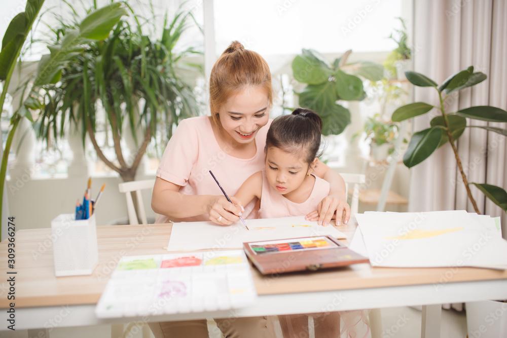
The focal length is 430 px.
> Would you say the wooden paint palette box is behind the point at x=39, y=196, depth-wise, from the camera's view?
nope
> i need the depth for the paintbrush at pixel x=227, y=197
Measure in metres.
Close to 1.09 m.
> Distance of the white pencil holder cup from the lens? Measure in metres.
I'd estimate 0.80 m.
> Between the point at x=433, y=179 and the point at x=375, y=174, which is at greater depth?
The point at x=375, y=174 is more distant.
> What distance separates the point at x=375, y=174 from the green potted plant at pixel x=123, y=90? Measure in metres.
About 1.36 m, straight-line.
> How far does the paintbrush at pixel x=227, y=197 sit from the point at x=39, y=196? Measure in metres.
I'd say 1.59 m.
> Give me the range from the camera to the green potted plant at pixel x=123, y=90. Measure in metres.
2.02 m from the camera.
